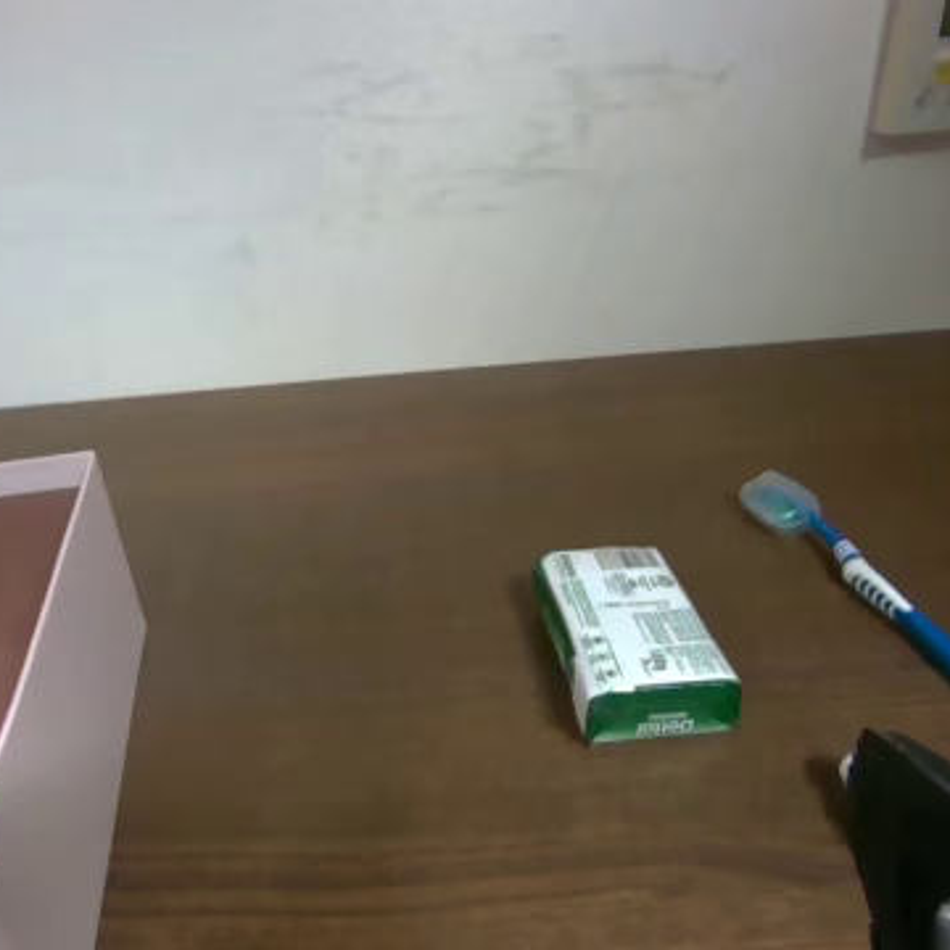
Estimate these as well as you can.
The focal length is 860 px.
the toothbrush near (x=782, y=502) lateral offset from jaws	right by 188mm
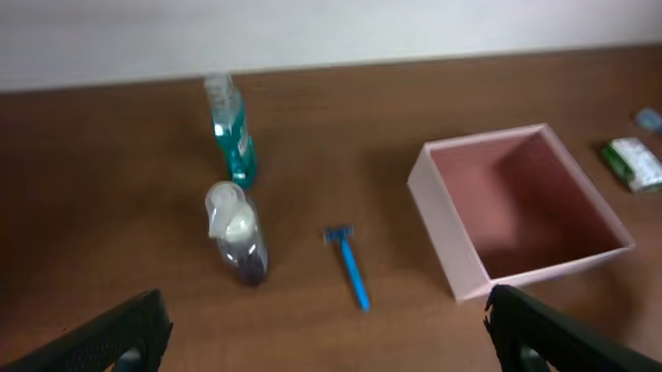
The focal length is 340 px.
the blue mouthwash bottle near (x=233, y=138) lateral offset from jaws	left by 121mm
